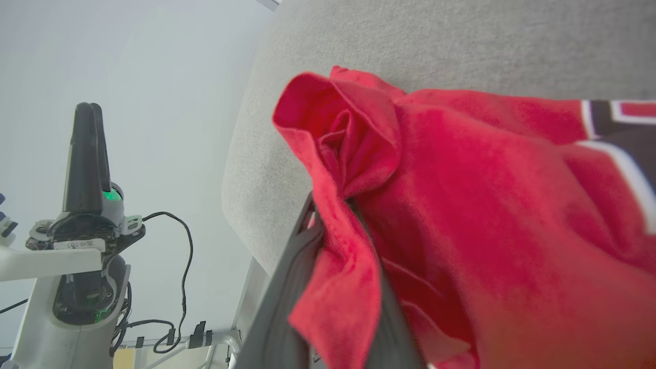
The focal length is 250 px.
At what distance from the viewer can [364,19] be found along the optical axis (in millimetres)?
238

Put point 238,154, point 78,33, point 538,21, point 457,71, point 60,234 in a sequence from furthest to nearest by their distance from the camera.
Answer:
point 78,33
point 238,154
point 60,234
point 457,71
point 538,21

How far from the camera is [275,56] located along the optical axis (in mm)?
423

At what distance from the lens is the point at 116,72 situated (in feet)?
2.270

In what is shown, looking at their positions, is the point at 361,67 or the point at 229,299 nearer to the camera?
the point at 361,67

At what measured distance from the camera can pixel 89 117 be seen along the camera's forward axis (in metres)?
0.189

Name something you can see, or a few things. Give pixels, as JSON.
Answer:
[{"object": "garment", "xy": [460, 205]}]

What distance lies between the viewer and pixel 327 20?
0.980 ft

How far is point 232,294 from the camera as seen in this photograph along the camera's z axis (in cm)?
94.6

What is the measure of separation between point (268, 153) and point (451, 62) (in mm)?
253

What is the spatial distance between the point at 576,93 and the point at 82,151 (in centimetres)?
31.1

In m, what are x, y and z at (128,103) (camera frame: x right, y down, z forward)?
(-0.593, -0.232, 0.732)

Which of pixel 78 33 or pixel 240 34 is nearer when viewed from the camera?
pixel 78 33

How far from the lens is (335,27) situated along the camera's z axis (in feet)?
0.910

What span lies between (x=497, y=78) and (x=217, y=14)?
90.9 centimetres

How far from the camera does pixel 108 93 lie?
70.1 centimetres

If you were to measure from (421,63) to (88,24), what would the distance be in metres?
0.892

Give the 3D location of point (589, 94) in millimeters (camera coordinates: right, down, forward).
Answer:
(110, -36, 99)
